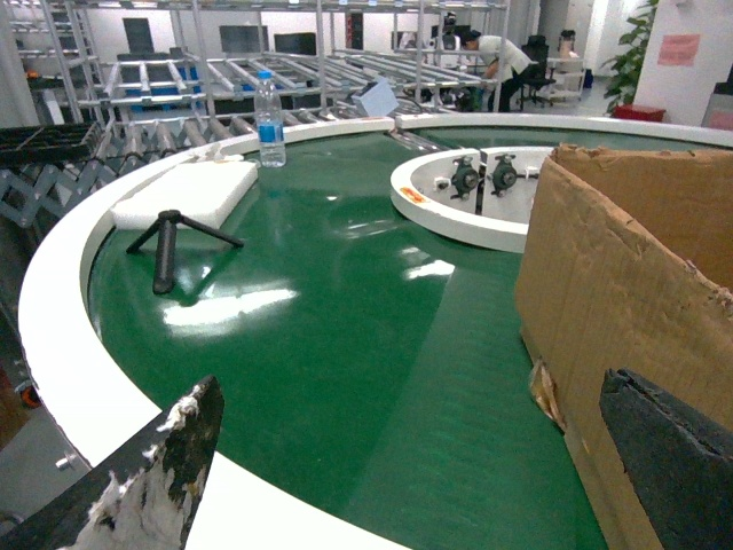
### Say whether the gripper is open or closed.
open

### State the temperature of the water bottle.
I can't tell the bottle's temperature from a photo.

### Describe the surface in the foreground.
a shiny green conveyor with white edges

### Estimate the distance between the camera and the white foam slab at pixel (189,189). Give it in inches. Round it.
34

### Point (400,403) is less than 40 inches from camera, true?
yes

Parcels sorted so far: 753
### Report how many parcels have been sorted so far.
753 parcels

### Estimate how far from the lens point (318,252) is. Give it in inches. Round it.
28

